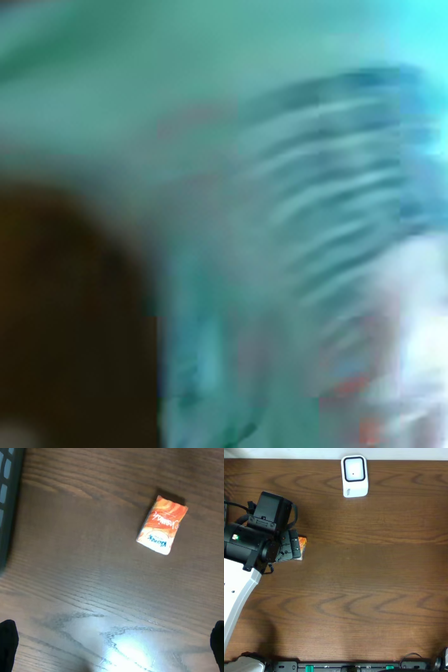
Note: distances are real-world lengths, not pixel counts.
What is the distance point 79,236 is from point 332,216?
3.5 centimetres

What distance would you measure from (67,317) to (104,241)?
1.2cm

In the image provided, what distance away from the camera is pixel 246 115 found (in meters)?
0.110

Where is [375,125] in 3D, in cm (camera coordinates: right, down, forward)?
(2.0, -1.3, 11.0)

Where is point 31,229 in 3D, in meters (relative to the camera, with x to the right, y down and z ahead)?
(-0.026, 0.001, 0.112)

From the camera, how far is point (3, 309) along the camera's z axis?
11.2 centimetres

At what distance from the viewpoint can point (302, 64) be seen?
0.110 meters

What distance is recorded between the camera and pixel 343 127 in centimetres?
10.9

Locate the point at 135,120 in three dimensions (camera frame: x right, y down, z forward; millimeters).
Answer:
(-12, -14, 112)

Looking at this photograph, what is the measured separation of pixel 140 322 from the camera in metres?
0.117

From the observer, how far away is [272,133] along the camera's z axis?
0.358 feet

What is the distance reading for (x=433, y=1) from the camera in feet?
0.385

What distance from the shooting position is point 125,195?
4.48 inches

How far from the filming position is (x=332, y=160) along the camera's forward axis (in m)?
0.108
